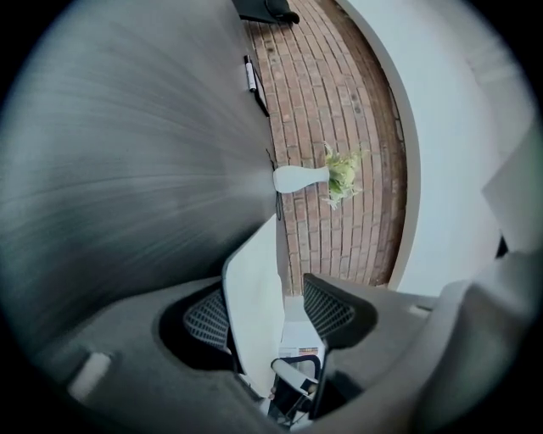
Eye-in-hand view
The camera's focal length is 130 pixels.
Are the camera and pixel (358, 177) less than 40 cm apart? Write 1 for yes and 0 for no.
0
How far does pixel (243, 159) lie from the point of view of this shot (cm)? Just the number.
19.6
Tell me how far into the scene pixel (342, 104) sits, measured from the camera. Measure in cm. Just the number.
45.3
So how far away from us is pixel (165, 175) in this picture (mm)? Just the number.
63
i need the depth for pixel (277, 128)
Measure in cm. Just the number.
53.3
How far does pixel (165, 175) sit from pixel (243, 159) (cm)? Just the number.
14.9
